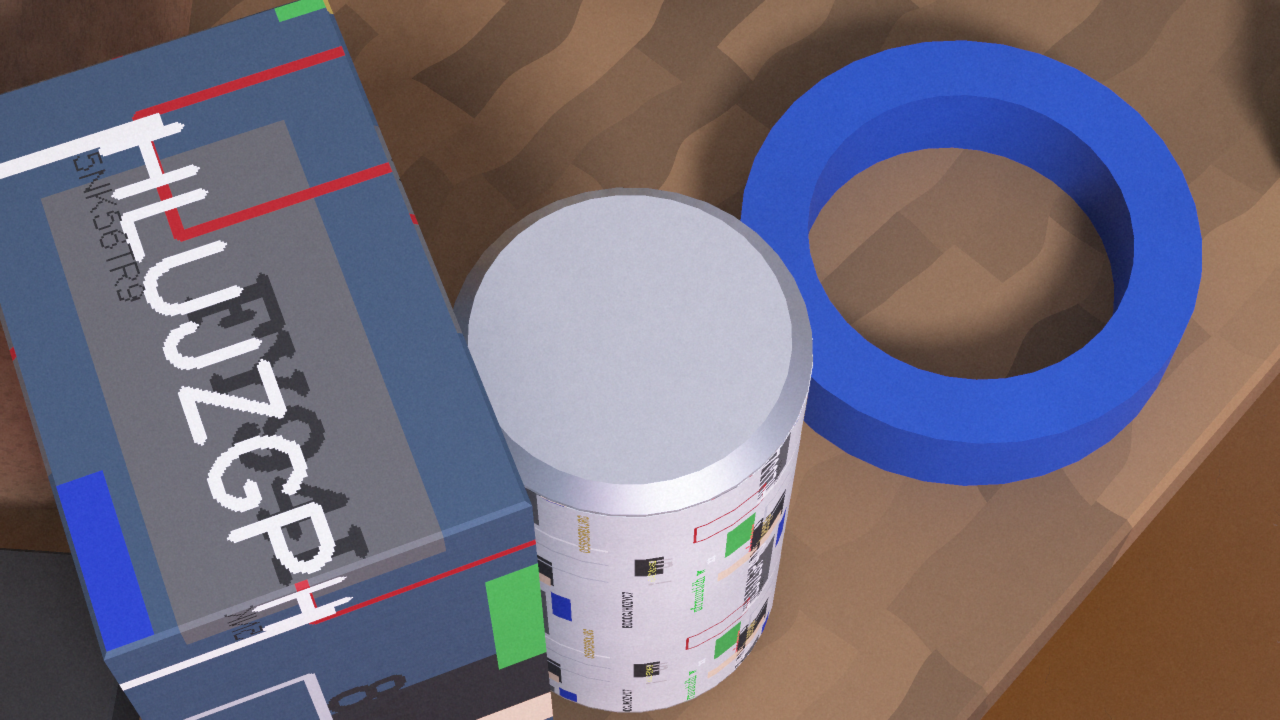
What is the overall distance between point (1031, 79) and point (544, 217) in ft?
0.58

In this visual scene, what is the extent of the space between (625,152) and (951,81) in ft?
0.27

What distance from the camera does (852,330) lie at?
51.2cm

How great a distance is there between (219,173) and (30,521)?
191 mm

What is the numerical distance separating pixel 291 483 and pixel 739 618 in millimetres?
157

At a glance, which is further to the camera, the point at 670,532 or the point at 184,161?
the point at 670,532

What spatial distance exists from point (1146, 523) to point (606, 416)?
0.644 feet

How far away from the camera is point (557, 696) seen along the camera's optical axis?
498 mm

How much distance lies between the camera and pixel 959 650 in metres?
0.50

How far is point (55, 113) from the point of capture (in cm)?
35.8

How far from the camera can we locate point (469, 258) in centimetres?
54.7

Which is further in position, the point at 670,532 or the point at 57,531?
the point at 57,531

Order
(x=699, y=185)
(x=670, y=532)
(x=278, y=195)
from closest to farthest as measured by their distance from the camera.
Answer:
1. (x=278, y=195)
2. (x=670, y=532)
3. (x=699, y=185)

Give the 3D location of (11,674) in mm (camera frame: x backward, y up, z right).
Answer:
(-474, -66, -133)

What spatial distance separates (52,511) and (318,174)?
19.6cm

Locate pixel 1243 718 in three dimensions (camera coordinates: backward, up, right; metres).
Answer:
(-1.203, -0.192, 0.323)

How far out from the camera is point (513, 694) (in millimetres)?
401

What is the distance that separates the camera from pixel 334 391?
0.34 meters

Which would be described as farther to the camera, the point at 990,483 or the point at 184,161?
the point at 990,483

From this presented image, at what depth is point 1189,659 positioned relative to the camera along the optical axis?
1.22 m

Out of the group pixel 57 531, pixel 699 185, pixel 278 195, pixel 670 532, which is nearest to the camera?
pixel 278 195

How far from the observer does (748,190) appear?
52.8 centimetres

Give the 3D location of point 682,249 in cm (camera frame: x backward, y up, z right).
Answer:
(-40.9, 2.0, 0.8)
